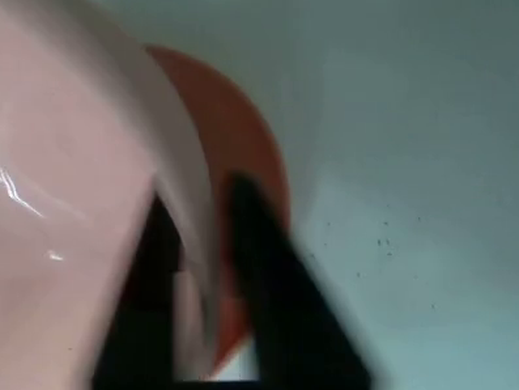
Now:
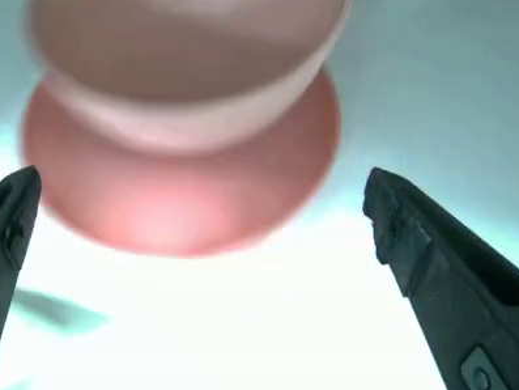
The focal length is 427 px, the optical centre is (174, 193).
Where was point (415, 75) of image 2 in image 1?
[387, 130]
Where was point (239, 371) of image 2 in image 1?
out of view
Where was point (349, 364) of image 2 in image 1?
out of view
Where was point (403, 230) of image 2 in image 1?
on the gripper
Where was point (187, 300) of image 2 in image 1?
out of view
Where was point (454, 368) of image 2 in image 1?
on the gripper
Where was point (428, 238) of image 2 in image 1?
on the gripper
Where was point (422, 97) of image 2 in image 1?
[400, 162]
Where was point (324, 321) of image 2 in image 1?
out of view
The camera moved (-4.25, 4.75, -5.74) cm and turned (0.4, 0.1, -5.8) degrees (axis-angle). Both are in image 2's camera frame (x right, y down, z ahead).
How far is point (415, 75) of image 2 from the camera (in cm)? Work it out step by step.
Same point in image 1: (387, 130)
Lens distortion: small
Corrected for the turn = (387, 130) rotated by (-0.4, -0.1, 5.8) degrees = (391, 155)
Shift in y = 155 - 75 = 80 px
Pixels from centre = 155 - 193 = -38 px
Depth = (focal length * move down - pixels from centre * move ahead) / shift = (427 * 4.75 - (-38) * (-5.74)) / 80 = (2028.25 - 218.12) / 80 = 1810.13 / 80 = 22.6 cm
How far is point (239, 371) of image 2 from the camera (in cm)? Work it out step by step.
Same point in image 1: out of view, so can't triangulate
Depth: about 18.6 cm
